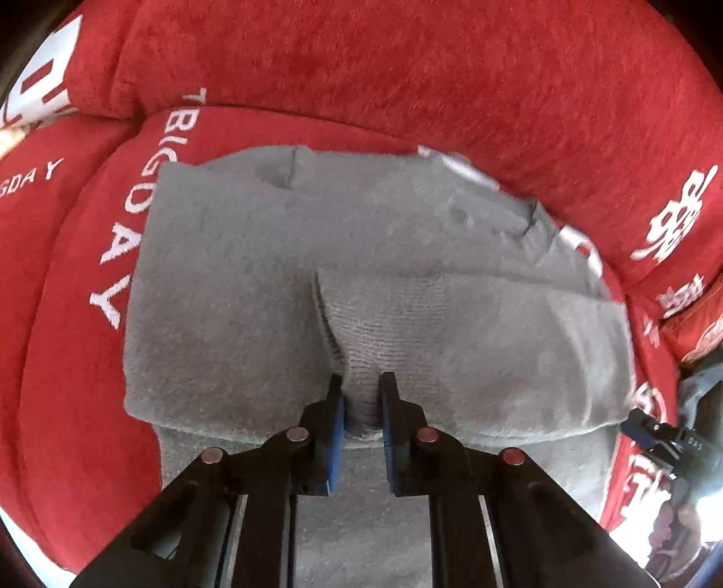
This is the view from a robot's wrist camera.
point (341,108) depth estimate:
18 centimeters
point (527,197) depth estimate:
25 centimeters
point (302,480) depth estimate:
6 centimeters
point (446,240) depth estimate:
19 centimeters
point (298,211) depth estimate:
15 centimeters
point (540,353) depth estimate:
16 centimeters
